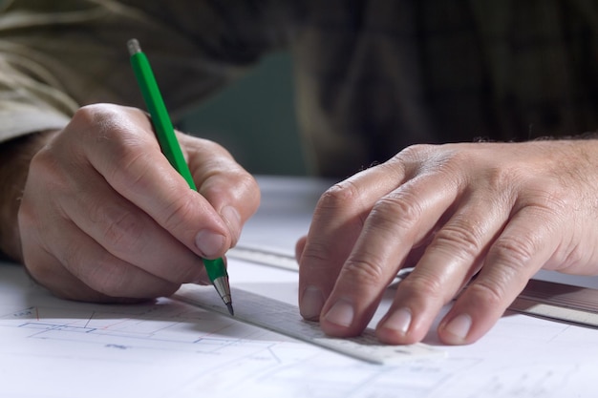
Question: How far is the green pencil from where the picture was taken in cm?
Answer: 43.5 centimeters

